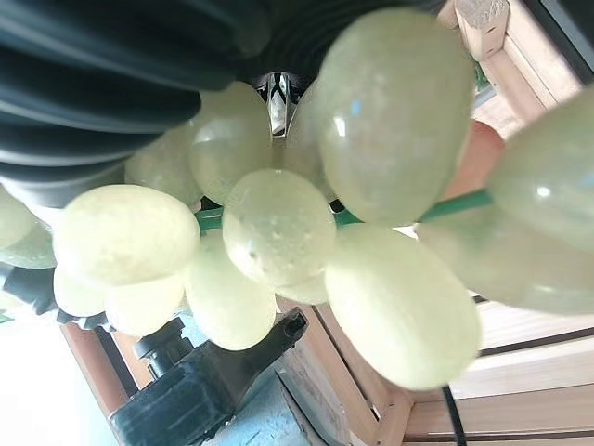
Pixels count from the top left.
**Question:** does pixel (548, 260) exceed 30 millimeters in distance from the camera
[A] Yes
[B] No
**Answer:** [A] Yes

**Question:** Tell me how far into the scene pixel (565, 359) sits, measured from the camera.
[A] 775 millimeters
[B] 356 millimeters
**Answer:** [B] 356 millimeters

**Question:** how far is pixel (403, 87) from pixel (565, 359) in real life
[A] 3450 millimeters
[B] 925 millimeters
[C] 479 millimeters
[D] 1786 millimeters
**Answer:** [C] 479 millimeters

**Question:** what is distance of pixel (403, 87) to the camera
[A] 115 millimeters
[B] 549 millimeters
[C] 53 millimeters
[D] 252 millimeters
**Answer:** [C] 53 millimeters

**Question:** From the camera, how far is pixel (268, 267)?
[A] 33 millimeters
[B] 67 millimeters
**Answer:** [B] 67 millimeters

**Question:** What's the range from the camera to pixel (407, 344)?
[A] 61 millimeters
[B] 133 millimeters
[C] 28 millimeters
[D] 13 millimeters
**Answer:** [A] 61 millimeters

**Question:** what is distance between pixel (124, 218) and pixel (407, 344)
[A] 66 millimeters
[B] 602 millimeters
[C] 287 millimeters
[D] 137 millimeters
**Answer:** [A] 66 millimeters

**Question:** i need the depth for pixel (124, 218)
[A] 258 millimeters
[B] 129 millimeters
[C] 64 millimeters
**Answer:** [C] 64 millimeters

